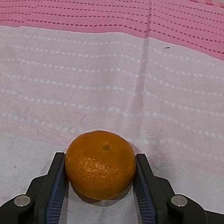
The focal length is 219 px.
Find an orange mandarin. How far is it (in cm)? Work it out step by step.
Position in the image: (100, 164)
Endpoints: (64, 169), (135, 162)
Apparent size = √((135 − 64)² + (169 − 162)²) = 71 px
True size ≈ 3.5 cm
Depth = focal length × true size / apparent size = 219 × 3.5 / 71 = 10.8 cm
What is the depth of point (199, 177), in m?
0.12
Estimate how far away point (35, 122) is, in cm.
14.7
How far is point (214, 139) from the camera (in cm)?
13.8
